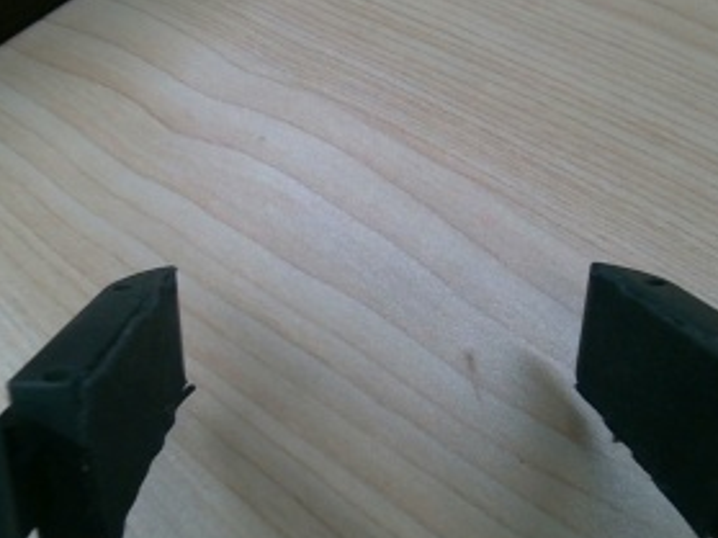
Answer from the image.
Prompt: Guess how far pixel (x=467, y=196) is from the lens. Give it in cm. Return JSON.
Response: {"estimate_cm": 13.3}

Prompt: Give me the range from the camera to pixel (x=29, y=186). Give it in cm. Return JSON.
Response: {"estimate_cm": 13.8}

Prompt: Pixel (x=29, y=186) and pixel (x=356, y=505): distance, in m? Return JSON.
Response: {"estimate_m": 0.111}

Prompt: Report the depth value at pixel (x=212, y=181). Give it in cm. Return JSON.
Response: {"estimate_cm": 13.7}

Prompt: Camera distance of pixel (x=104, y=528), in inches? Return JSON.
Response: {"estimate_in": 2.5}

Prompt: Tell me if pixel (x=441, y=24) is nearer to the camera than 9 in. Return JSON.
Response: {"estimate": true}

